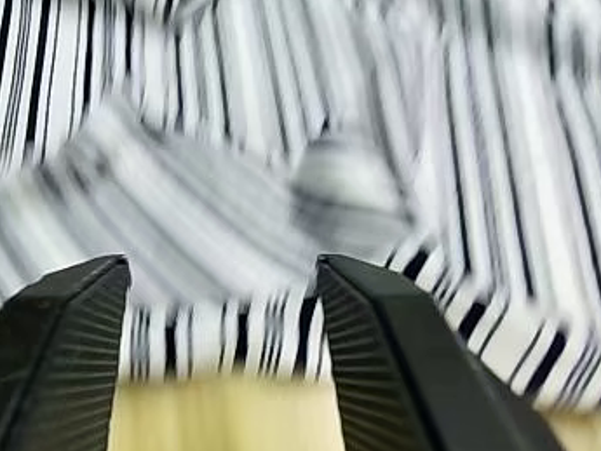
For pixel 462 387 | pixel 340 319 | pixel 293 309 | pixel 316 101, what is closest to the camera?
pixel 462 387

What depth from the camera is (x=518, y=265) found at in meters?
0.169

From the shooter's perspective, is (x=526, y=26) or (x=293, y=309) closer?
(x=293, y=309)

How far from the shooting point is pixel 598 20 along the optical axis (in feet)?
0.727

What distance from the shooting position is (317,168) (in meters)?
0.180

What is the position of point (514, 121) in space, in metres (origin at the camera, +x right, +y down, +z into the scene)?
(0.073, -0.036, 0.196)

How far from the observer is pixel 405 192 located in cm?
17.8

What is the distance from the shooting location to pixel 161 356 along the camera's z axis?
14.7cm

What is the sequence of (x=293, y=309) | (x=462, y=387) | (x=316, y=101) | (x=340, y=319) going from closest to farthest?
1. (x=462, y=387)
2. (x=340, y=319)
3. (x=293, y=309)
4. (x=316, y=101)

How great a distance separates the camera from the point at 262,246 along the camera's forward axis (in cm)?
16.6

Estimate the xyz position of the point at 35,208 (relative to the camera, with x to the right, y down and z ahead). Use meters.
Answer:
(-0.087, -0.006, 0.164)

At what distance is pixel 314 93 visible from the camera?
7.85 inches

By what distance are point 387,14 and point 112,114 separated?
11.6 centimetres

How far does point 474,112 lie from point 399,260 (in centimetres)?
6.7

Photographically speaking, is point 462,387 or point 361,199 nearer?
point 462,387

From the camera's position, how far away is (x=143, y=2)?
0.216 metres

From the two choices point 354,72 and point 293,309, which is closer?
point 293,309

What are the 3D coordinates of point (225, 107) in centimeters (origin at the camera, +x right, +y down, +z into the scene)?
(-2.8, -4.4, 19.3)

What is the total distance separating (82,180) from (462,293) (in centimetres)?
12.6

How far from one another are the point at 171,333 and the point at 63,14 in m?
0.148

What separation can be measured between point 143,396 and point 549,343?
0.115m

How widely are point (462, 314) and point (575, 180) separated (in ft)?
0.209

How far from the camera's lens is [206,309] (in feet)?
0.503
